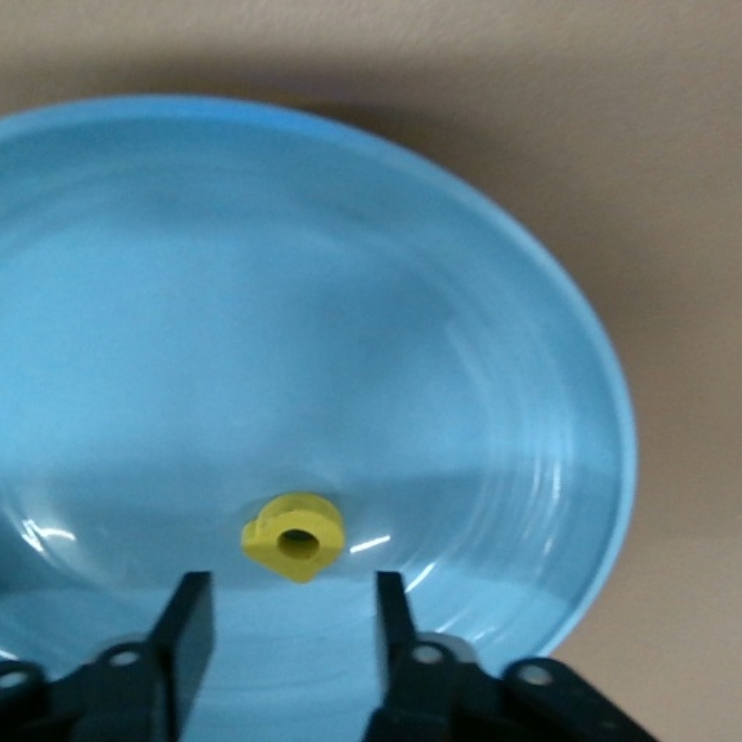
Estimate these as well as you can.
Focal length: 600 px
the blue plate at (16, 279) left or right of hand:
left
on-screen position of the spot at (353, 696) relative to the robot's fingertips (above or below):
below
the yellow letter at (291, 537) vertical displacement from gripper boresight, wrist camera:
up: 1.9 cm
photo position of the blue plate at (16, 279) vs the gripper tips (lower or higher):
higher
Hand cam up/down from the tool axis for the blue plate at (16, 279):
up
